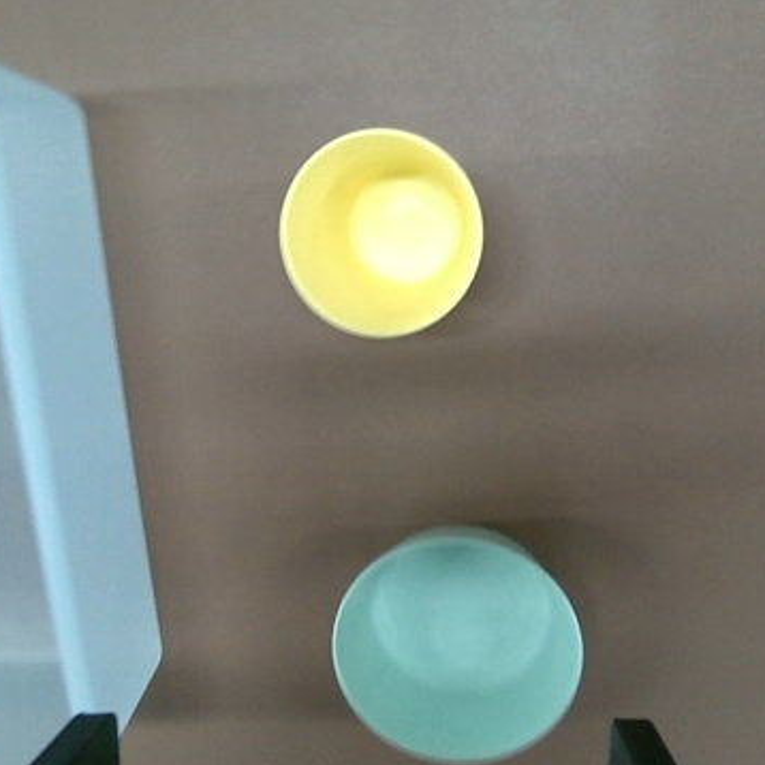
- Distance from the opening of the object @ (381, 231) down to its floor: 7.8 centimetres
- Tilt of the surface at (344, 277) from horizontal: 81 deg
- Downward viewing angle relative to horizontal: 75 deg
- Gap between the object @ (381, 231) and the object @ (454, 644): 10.6 centimetres
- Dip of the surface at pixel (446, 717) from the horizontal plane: 77 deg
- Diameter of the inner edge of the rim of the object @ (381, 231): 7.1 centimetres
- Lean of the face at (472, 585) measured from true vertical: 88 deg
